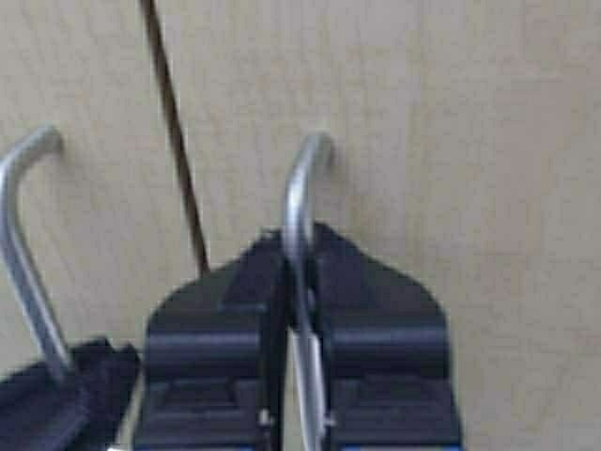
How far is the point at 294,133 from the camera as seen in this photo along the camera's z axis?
14.6 centimetres

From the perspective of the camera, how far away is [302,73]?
13.6cm

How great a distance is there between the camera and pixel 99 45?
0.13 metres
